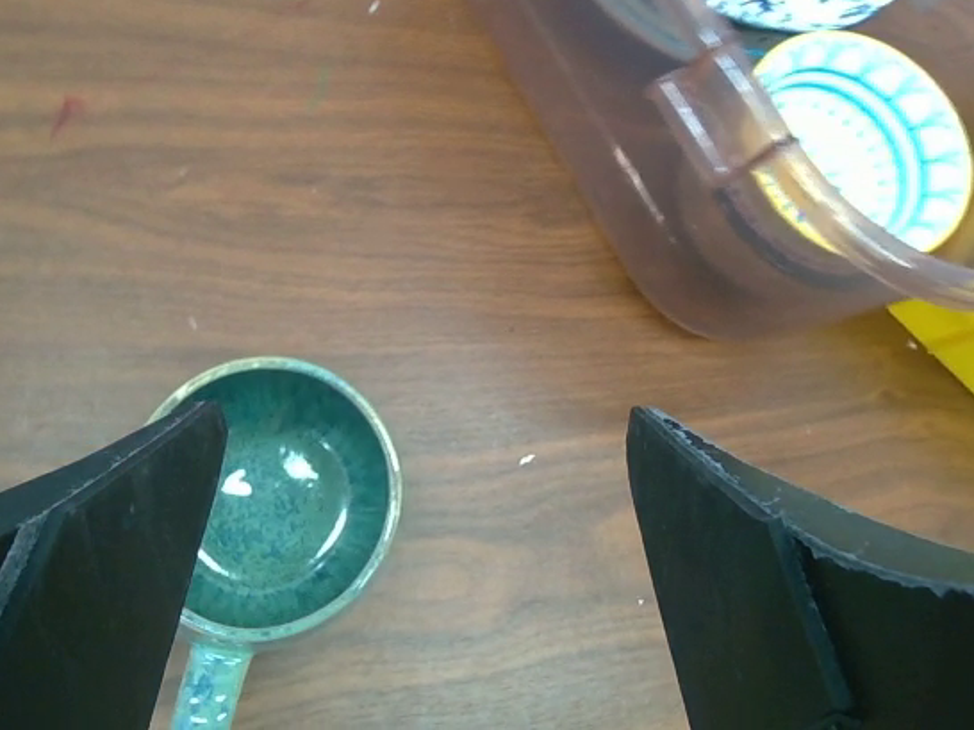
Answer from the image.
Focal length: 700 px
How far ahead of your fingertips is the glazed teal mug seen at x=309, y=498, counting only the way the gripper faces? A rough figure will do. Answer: 0.06 metres.
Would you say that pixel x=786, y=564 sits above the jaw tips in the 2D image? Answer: No.
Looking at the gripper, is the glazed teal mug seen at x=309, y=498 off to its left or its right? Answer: Left.
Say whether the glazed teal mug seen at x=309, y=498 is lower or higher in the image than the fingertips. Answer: Lower.
